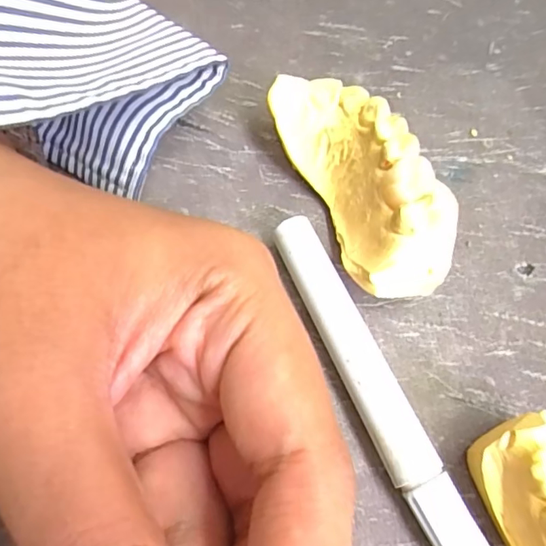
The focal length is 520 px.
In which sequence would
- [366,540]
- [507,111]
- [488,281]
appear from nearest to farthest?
[366,540] → [488,281] → [507,111]

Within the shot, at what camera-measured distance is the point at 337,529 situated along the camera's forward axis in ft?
0.24

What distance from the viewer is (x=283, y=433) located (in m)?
0.08

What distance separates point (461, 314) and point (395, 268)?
30mm

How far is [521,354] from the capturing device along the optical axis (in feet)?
0.45

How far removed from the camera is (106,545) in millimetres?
71

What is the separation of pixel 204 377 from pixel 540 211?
4.56 inches

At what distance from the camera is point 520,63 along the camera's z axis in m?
0.17

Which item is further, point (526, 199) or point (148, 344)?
point (526, 199)

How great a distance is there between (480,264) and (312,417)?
3.47 inches

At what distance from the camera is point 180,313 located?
92mm

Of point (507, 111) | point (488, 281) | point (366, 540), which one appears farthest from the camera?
point (507, 111)

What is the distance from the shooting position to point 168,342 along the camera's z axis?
3.65 inches

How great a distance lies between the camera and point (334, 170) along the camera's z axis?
0.492ft

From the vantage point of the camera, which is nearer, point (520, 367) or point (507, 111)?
point (520, 367)

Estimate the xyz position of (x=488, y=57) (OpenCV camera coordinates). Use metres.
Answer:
(0.073, -0.073, 0.176)

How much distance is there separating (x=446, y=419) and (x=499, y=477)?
20 millimetres

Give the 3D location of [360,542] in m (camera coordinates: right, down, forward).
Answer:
(0.021, 0.063, 0.122)

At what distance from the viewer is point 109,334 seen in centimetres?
8.7

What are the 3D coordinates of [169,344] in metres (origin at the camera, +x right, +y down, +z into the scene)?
(-0.019, 0.013, 0.093)

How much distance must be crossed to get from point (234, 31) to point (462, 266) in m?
0.11

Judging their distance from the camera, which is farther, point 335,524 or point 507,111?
point 507,111
